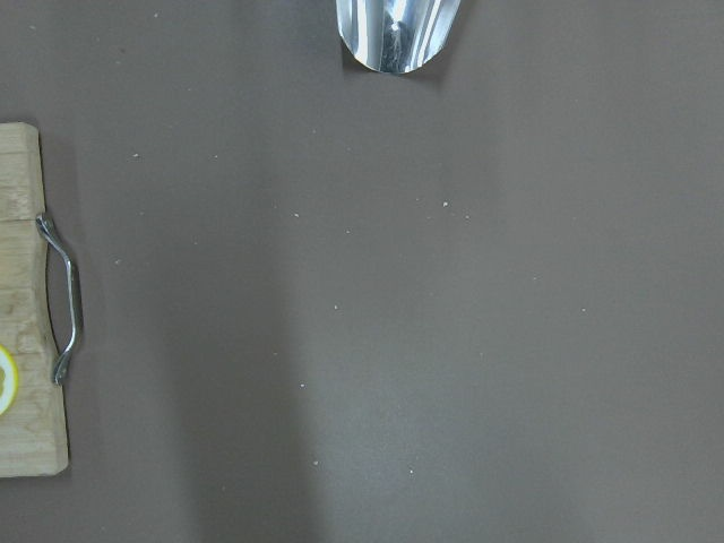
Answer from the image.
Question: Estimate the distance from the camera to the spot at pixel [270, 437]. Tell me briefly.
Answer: About 371 mm from the camera.

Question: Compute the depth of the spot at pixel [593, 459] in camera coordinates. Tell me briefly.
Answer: It's about 369 mm away.

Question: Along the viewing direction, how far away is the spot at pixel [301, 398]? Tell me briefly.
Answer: The depth is 369 mm.

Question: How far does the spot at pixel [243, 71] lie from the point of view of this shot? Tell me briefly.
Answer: Looks like 359 mm.

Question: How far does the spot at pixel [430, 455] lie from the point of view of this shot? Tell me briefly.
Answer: It's roughly 370 mm from the lens.

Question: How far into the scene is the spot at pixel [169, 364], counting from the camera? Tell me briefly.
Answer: Roughly 369 mm.

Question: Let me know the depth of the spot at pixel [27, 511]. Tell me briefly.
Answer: Depth: 375 mm.

